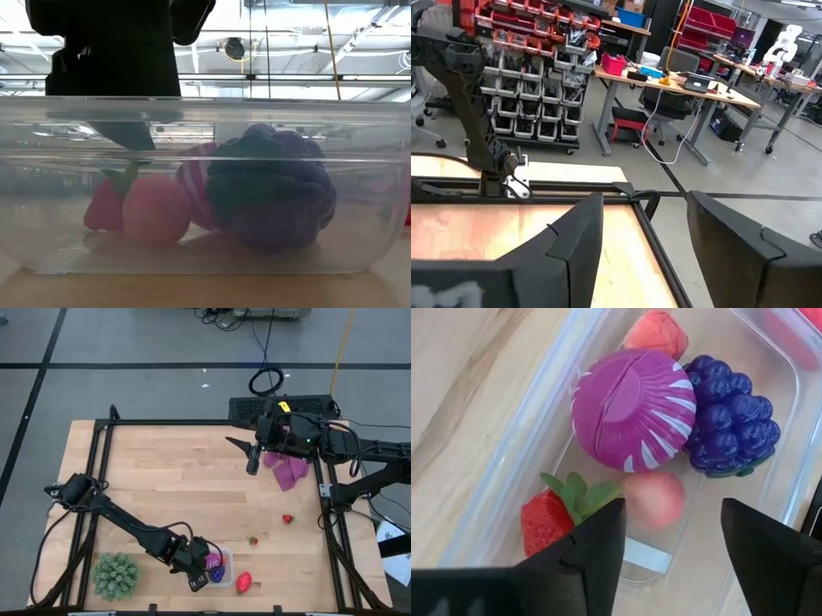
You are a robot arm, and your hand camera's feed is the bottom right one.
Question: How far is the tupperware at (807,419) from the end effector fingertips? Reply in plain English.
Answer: Straight-line range from the fingertips to the tupperware at (807,419): 15.1 cm.

